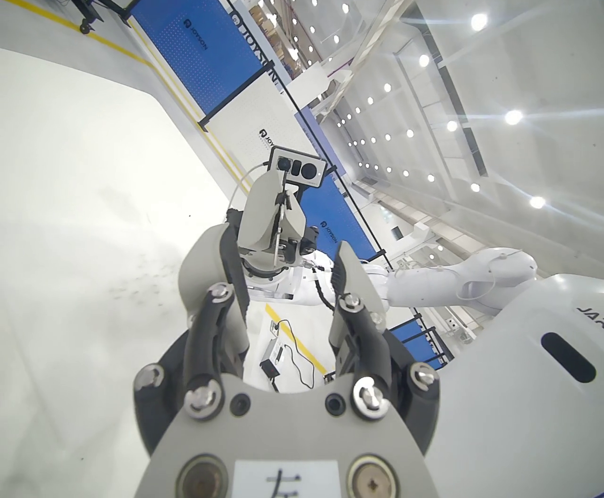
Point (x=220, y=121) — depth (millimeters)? Its depth is about 2867mm.
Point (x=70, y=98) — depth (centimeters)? 31.6cm.
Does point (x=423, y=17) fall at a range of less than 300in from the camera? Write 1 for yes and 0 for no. 1
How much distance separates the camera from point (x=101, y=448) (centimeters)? 17.0cm or so.
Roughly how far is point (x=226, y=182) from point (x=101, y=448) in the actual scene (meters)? Just about 2.874m.
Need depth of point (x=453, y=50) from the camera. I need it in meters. Approximately 4.229m.
